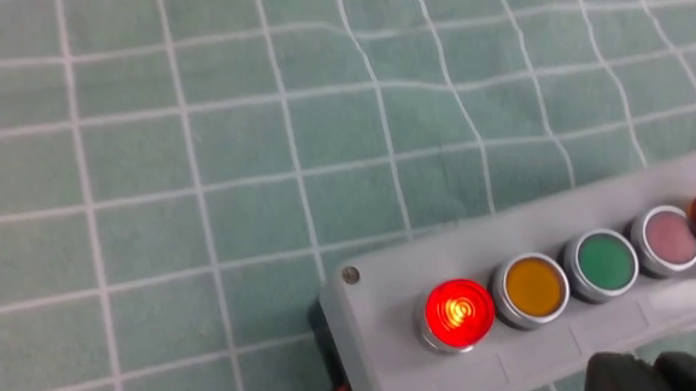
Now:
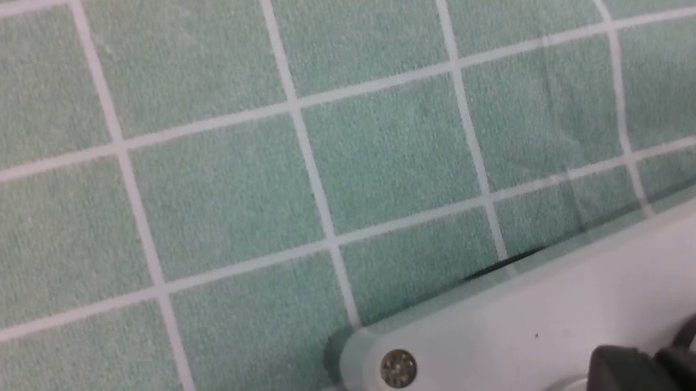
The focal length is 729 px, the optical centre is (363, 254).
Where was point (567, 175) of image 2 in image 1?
[457, 222]
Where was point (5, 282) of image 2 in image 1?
[128, 257]
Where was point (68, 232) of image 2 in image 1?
[166, 232]
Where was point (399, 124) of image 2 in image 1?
[358, 188]
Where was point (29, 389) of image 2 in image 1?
[136, 316]
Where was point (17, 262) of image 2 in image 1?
[136, 246]
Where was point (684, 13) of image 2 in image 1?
[527, 140]
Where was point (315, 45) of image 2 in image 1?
[312, 143]
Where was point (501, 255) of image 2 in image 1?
hidden
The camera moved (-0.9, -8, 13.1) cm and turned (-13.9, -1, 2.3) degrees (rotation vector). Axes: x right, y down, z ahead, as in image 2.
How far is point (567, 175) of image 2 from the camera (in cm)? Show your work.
Same point in image 1: (457, 222)
Lens distortion: small
Without the rotation = (457, 222) rotated by (13.9, 1, -2.3) degrees = (469, 35)
Shift in y = 35 - 175 = -140 px
Pixels from centre = 35 - 254 = -219 px
Depth = (focal length * move down - pixels from centre * move ahead) / shift = (729 * (-8) - (-219) * 13.1) / (-140) = (-5832 - (-2868.9)) / (-140) = -2963.1 / (-140) = 21.2 cm
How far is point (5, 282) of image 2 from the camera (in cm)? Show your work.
Same point in image 1: (128, 257)
Lens distortion: small
Without the rotation = (128, 257) rotated by (13.9, 1, -2.3) degrees = (133, 87)
Shift in y = 87 - 282 = -195 px
Pixels from centre = 87 - 254 = -167 px
Depth = (focal length * move down - pixels from centre * move ahead) / shift = (729 * (-8) - (-167) * 13.1) / (-195) = (-5832 - (-2187.7)) / (-195) = -3644.3 / (-195) = 18.7 cm
